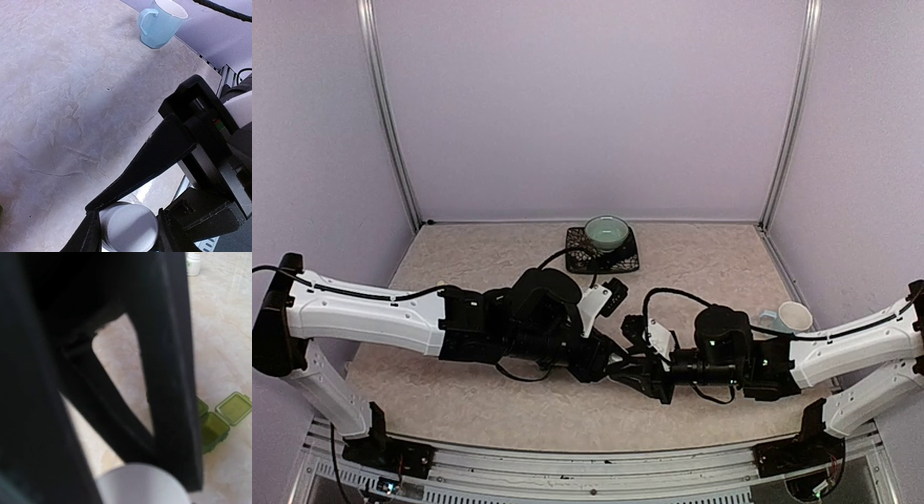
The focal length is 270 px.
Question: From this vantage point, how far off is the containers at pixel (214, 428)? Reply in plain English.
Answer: Approximately 25.0 centimeters.

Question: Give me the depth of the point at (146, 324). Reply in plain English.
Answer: It's 6.6 centimeters away.

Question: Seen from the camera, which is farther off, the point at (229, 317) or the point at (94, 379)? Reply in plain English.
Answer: The point at (229, 317), by depth.

